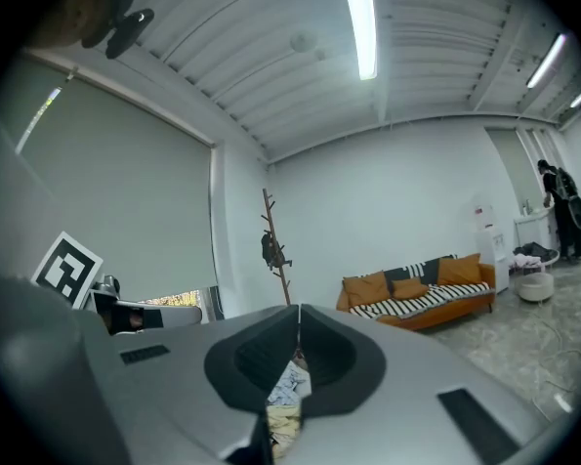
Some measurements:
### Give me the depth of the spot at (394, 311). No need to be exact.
Depth: 1.09m.

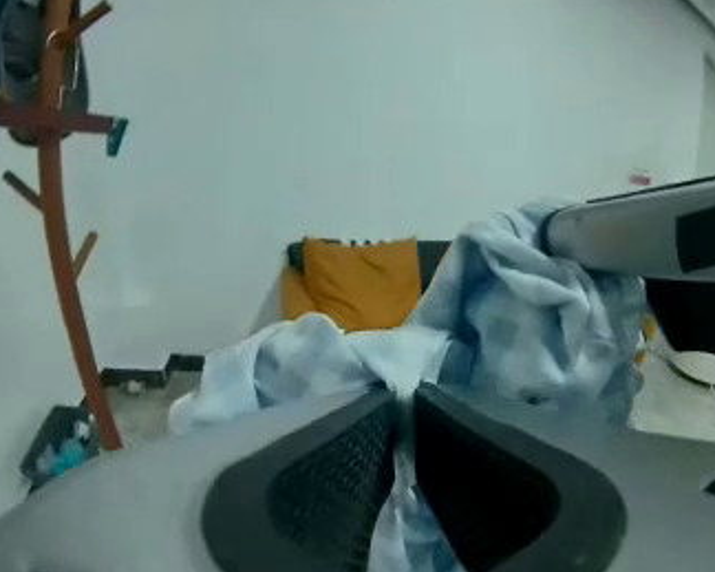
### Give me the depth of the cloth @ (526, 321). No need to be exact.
Depth: 0.12m.

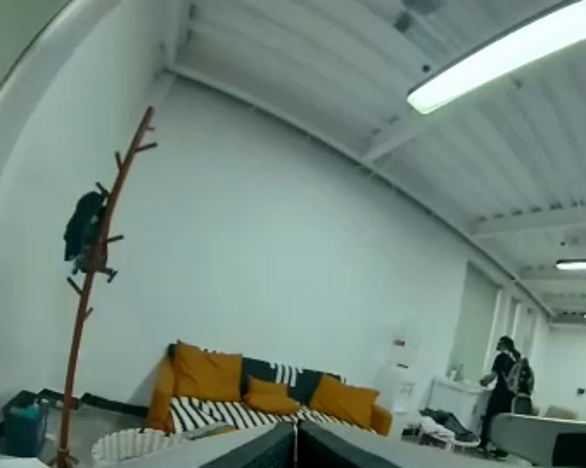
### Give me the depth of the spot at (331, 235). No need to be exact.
Depth: 2.37m.

